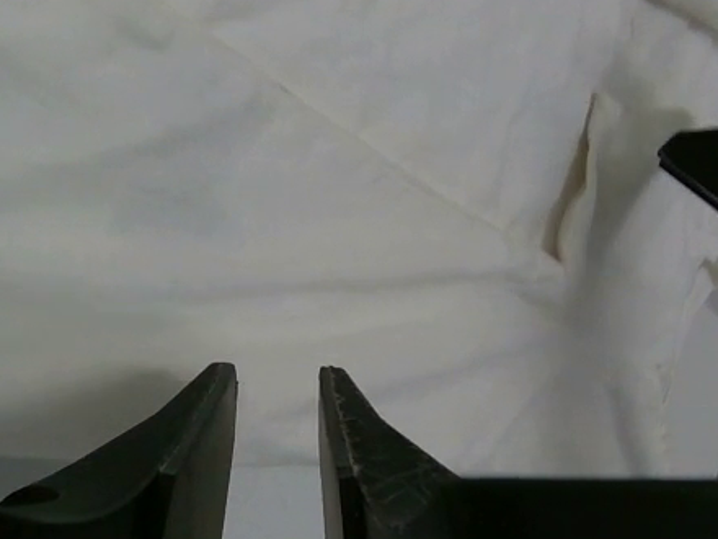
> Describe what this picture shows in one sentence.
A close view of wrinkled whitish fabric with a visible seam, lying on a pale surface, with two dark gripper fingers at the bottom and a dark object at the right edge.
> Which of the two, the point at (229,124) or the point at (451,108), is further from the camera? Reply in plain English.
Of the point at (229,124) and the point at (451,108), the more distant from the viewpoint is the point at (451,108).
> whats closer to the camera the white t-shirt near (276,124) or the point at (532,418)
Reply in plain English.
Of the white t-shirt near (276,124) and the point at (532,418), the lower depth value goes to the white t-shirt near (276,124).
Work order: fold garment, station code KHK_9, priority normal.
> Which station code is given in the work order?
KHK_9
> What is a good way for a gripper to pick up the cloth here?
Pinch a raised fold or edge gently.
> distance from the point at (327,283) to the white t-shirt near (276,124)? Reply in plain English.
The direct distance between the point at (327,283) and the white t-shirt near (276,124) works out to 0.057m.
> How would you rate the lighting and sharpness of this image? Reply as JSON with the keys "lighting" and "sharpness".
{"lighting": "dim", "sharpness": "slightly soft"}
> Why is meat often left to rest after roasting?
Resting helps the meat keep more of its juices when it is cut.
